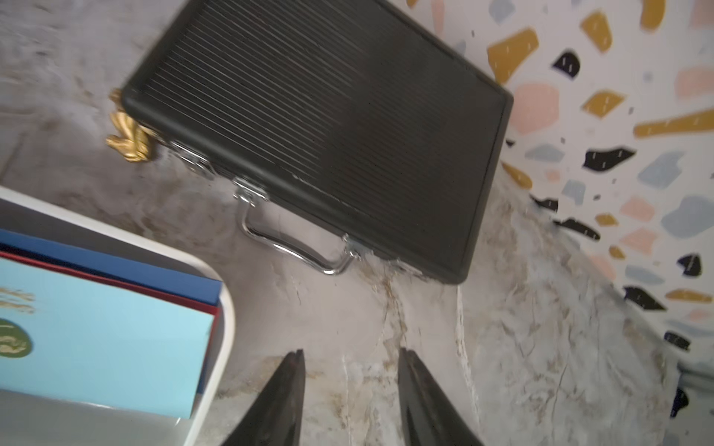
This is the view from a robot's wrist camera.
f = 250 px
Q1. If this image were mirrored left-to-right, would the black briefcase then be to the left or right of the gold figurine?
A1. left

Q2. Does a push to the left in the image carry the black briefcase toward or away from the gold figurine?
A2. toward

